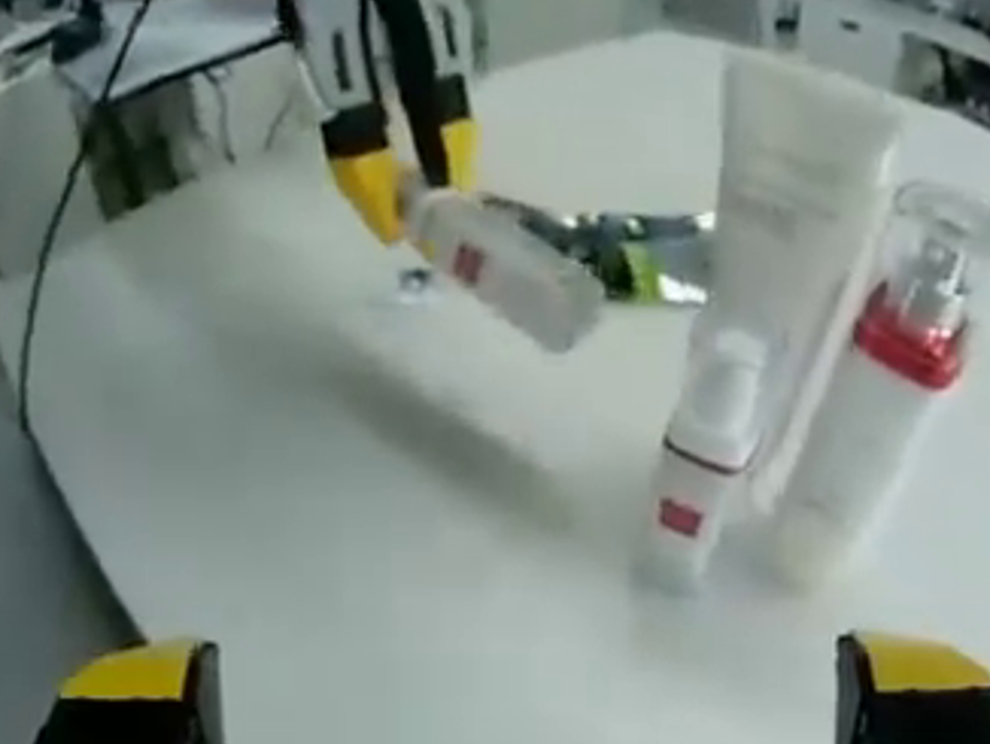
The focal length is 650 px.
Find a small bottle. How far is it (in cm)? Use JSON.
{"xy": [709, 444], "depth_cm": 19.0}
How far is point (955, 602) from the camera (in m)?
0.23
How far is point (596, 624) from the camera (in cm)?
23.7
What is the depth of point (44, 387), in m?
0.34
